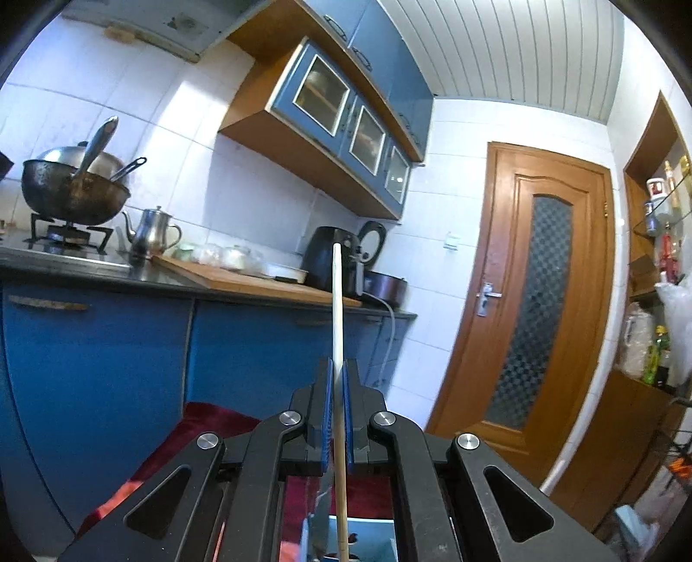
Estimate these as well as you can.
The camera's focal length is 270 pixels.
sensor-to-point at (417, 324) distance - 1.474 metres.
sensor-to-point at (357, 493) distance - 0.287 metres.
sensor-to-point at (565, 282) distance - 1.038 metres.
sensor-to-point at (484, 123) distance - 1.303 metres.
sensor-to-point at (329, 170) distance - 1.067 metres.
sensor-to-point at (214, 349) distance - 0.497 metres.
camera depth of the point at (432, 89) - 1.395 metres.
